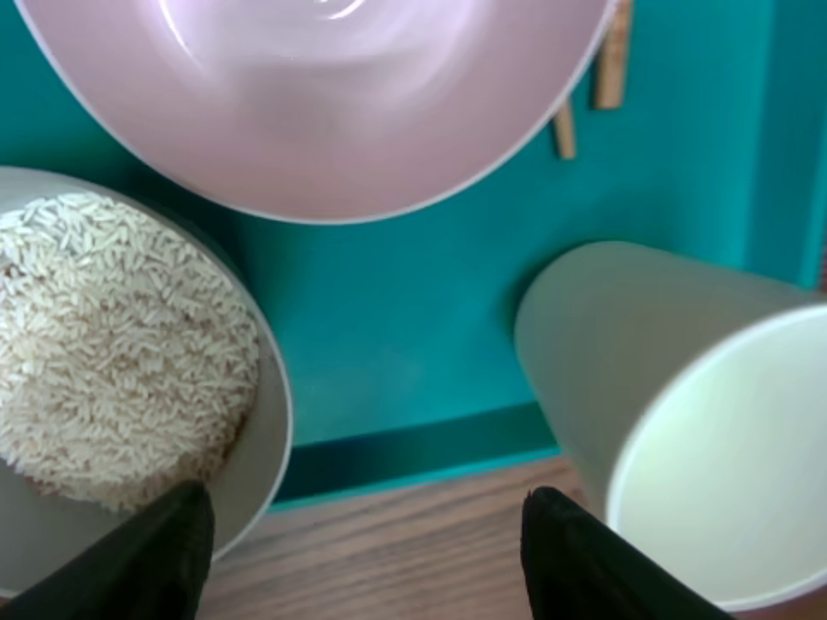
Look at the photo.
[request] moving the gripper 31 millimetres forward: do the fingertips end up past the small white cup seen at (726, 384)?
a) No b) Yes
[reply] a
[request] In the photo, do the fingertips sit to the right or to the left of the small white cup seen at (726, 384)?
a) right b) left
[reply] b
